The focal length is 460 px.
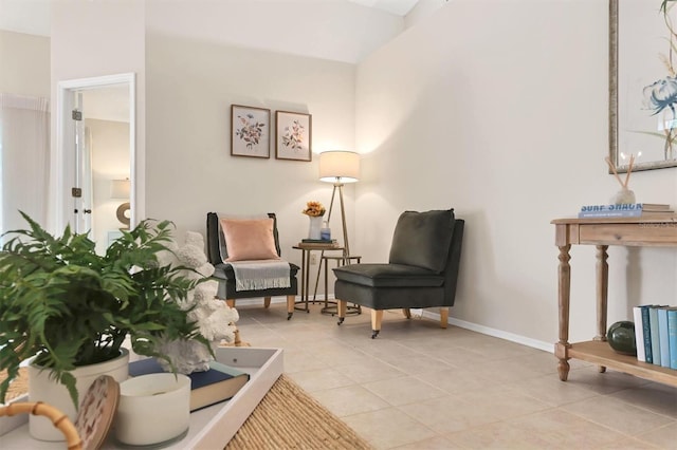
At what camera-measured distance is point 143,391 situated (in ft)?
3.12

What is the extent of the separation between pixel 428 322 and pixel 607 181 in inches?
69.3

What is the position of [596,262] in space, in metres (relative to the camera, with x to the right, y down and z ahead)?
(1.44, 0.21, 2.54)

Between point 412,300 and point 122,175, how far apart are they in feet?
16.9

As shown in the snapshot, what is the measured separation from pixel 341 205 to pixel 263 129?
1119mm

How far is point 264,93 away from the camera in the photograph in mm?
4711

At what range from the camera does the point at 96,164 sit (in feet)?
21.2

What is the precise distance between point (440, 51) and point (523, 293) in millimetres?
2119

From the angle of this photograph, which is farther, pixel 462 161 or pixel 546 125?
pixel 462 161

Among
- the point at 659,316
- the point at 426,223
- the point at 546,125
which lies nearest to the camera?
the point at 659,316

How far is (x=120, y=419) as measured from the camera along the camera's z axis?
2.82 feet

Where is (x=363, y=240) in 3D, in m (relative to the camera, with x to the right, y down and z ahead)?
(0.27, 0.17, 4.98)

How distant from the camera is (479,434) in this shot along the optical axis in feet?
5.45

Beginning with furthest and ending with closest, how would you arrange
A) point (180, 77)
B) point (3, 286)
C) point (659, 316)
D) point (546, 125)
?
point (180, 77) > point (546, 125) > point (659, 316) > point (3, 286)

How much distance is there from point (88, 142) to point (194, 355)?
619 centimetres

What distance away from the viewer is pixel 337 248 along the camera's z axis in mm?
4242

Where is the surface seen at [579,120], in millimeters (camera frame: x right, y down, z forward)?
(1427, -618, 2699)

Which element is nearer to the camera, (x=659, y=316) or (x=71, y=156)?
(x=659, y=316)

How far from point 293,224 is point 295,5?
2330mm

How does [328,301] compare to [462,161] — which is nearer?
[462,161]

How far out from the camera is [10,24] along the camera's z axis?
187 inches

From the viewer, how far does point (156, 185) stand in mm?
4203

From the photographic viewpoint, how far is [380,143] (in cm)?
466
